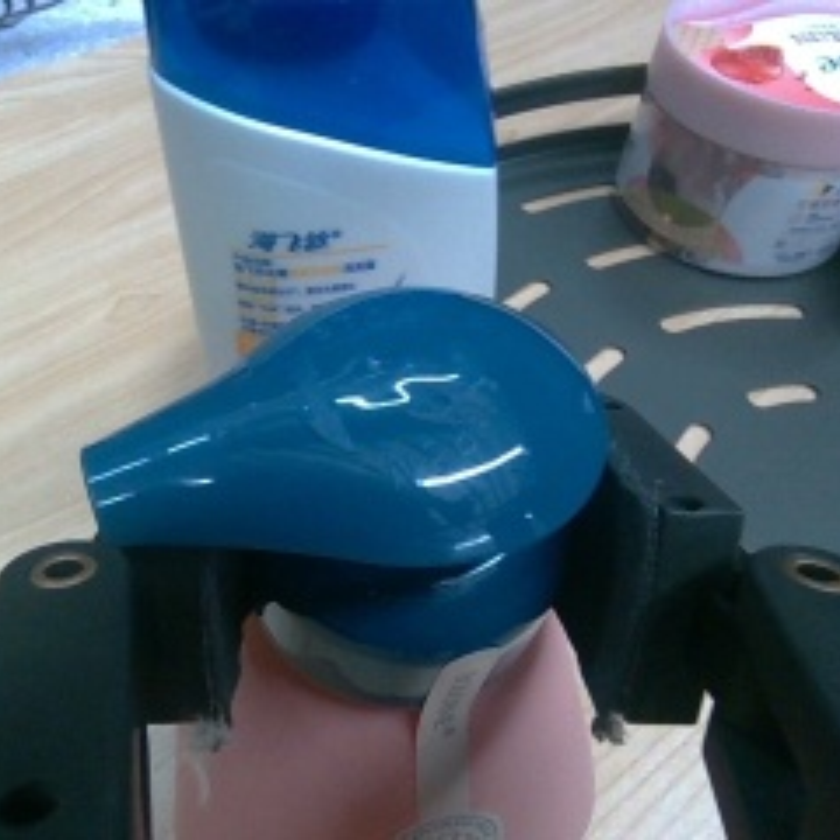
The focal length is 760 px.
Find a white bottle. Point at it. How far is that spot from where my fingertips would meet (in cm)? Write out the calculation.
Where the fingertips would meet: pixel (390, 471), depth ~ 11.4 cm
White bottle: pixel (337, 194), depth ~ 11.5 cm
Ahead = object depth - fingertip depth = 11.5 - 11.4 = 0.1 cm
Right of the fingertips ~ -0.8 cm
Down from the fingertips ~ -4.2 cm
Distance = sqrt(ahead**2 + right**2 + down**2) = sqrt(0.1**2 + (-0.8)**2 + (-4.2)**2) = 4.3 cm
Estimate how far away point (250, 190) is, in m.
0.114
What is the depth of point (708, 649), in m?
0.074
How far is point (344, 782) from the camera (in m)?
0.084
